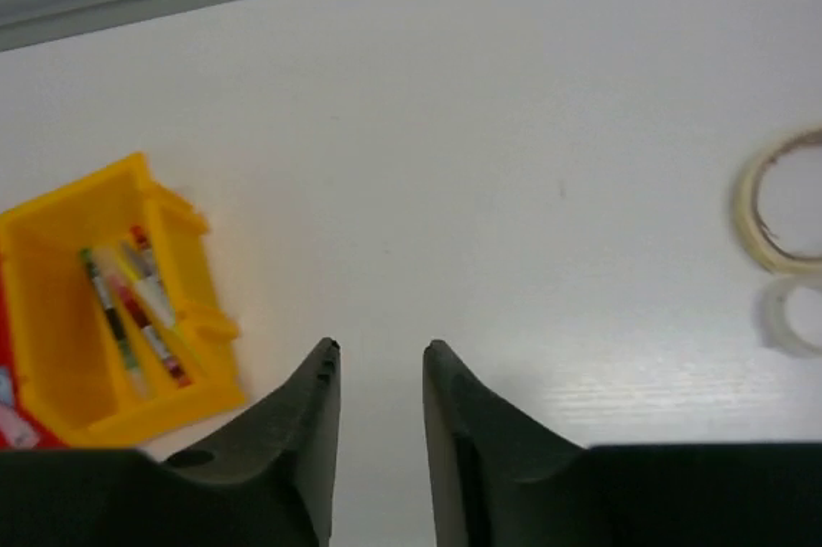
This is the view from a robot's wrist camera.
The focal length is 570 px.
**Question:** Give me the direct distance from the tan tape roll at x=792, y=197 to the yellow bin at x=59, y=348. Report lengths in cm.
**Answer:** 49.5

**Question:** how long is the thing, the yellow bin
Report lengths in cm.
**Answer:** 18.4

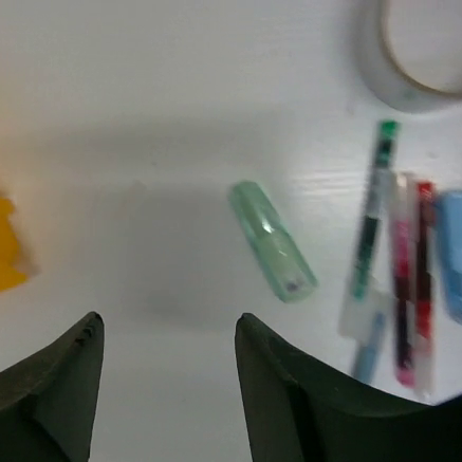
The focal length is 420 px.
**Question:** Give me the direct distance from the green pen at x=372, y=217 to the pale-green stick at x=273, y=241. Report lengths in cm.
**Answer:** 6.3

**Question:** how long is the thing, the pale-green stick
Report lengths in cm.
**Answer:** 8.6

